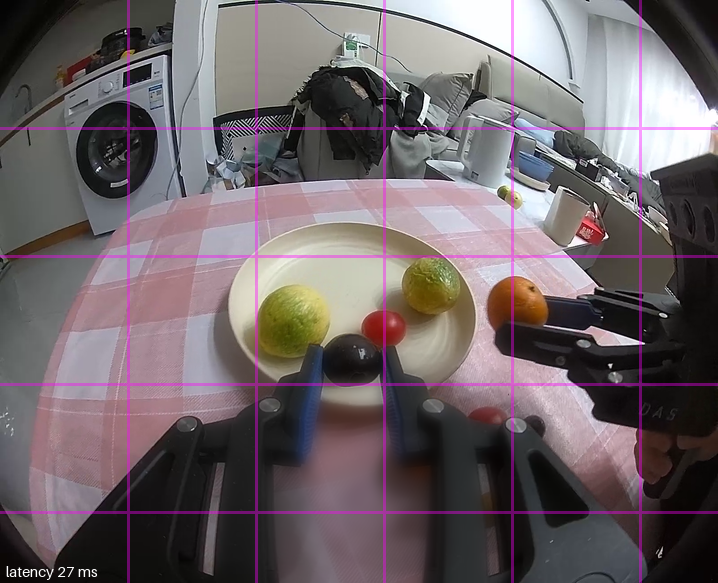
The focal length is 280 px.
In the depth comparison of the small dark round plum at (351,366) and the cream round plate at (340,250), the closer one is the small dark round plum.
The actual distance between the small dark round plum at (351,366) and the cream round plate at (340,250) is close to 0.179 meters.
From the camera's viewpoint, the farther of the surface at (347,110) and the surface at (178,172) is the surface at (178,172).
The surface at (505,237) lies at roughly 0.357 meters from the camera.
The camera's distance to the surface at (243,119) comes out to 1.397 meters.
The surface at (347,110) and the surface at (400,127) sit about 0.314 meters from each other.
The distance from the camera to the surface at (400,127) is 1.089 meters.
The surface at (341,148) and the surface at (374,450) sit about 1.053 meters from each other.
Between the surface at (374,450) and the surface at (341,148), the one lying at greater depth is the surface at (341,148).
